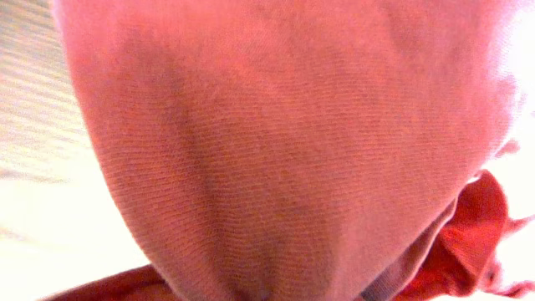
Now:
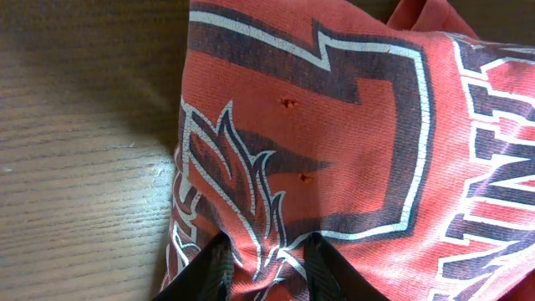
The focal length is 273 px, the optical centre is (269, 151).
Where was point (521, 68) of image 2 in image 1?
out of view
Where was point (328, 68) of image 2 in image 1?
out of view
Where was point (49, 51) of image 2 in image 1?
out of view
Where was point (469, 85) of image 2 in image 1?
out of view
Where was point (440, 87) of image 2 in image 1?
out of view
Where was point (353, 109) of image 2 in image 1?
out of view
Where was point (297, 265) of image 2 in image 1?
out of view
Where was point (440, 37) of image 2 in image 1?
out of view
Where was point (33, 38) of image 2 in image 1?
out of view
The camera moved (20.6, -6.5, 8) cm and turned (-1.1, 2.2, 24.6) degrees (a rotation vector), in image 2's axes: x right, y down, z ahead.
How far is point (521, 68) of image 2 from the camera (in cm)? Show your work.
Match in image 1: out of view, so can't triangulate
Depth by eye ≈ 7.5 cm
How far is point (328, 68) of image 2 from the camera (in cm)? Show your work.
Match in image 1: out of view, so can't triangulate
Depth by eye ≈ 7.4 cm
